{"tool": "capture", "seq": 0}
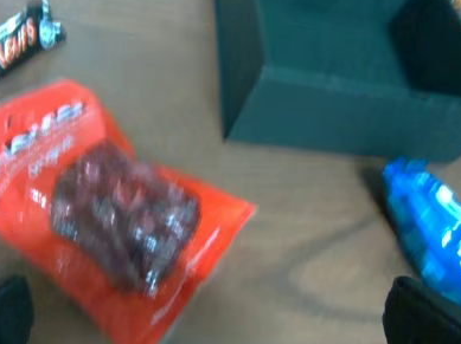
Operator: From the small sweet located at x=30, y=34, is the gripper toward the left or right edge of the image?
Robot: right
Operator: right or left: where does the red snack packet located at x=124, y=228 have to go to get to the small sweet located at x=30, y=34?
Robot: left
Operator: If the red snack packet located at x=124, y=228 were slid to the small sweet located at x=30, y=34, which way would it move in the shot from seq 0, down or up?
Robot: up
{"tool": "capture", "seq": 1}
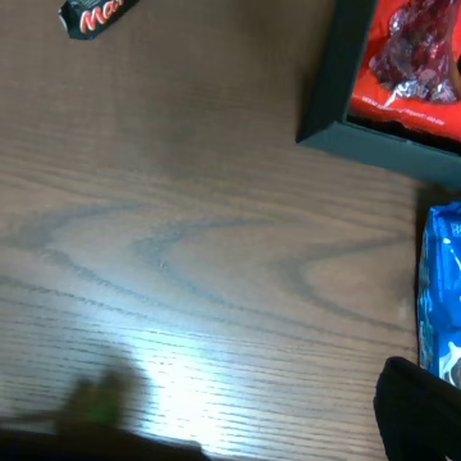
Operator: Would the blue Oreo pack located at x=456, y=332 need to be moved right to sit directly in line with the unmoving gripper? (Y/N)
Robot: N
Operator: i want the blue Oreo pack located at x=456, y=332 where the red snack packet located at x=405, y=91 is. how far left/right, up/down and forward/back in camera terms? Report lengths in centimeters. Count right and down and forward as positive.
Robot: [-4.5, -16.9, -1.4]
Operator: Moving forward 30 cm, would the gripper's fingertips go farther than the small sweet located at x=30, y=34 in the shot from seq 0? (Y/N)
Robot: Y
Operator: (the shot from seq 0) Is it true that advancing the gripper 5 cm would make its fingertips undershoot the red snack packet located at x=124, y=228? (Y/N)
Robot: Y
